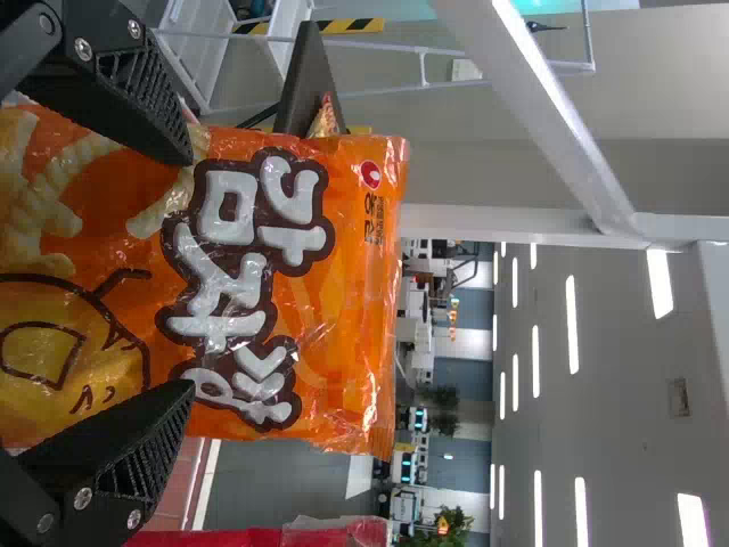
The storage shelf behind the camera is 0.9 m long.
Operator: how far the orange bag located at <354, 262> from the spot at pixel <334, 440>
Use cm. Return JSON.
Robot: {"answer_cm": 8.8}
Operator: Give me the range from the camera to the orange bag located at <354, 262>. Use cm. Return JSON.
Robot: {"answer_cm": 20.9}
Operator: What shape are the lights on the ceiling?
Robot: The ceiling lights are long, narrow rectangles.
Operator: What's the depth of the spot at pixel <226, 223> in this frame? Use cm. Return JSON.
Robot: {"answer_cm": 18.0}
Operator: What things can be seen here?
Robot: snack bag, black gripper fingers, ceiling lights, plants, white metal frame
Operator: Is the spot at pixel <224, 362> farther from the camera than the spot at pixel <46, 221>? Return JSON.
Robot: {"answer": true}
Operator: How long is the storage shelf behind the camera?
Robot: The storage shelf behind the camera is 0.9 m long.
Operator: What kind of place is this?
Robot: a large indoor workspace
